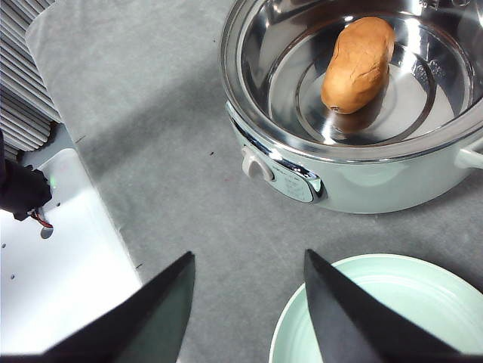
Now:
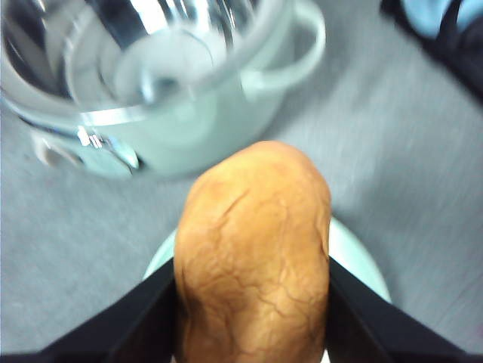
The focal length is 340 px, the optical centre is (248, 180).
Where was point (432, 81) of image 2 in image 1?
out of view
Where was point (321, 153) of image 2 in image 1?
out of view
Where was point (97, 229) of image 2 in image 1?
[255, 233]
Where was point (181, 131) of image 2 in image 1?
[377, 183]
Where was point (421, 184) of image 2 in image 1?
out of view
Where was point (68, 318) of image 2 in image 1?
[214, 301]
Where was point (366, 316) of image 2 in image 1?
on the gripper
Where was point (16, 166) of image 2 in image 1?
[203, 159]
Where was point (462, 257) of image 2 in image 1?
out of view
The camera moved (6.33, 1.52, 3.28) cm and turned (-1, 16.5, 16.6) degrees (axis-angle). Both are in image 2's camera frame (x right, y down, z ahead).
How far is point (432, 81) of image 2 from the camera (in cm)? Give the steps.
In image 1: out of view, so can't triangulate
Depth by eye: about 33.7 cm
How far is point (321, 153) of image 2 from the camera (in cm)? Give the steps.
In image 1: out of view, so can't triangulate
Depth by eye: about 32.7 cm
